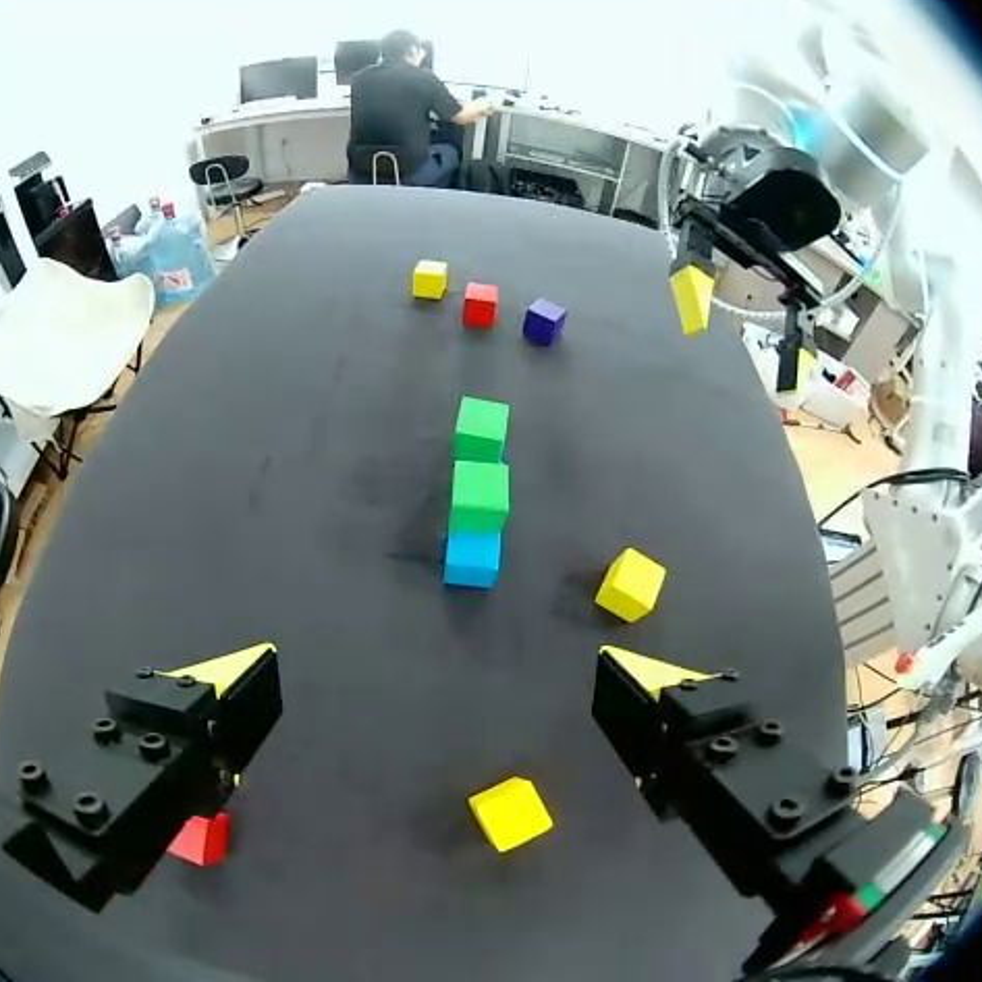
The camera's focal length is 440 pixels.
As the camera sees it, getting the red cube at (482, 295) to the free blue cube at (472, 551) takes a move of 2.4 cm left, 22.1 cm down and 13.9 cm back.
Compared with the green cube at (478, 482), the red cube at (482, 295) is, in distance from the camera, farther.
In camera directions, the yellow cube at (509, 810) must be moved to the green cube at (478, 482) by 1.3 cm left, 16.0 cm up and 6.6 cm forward.
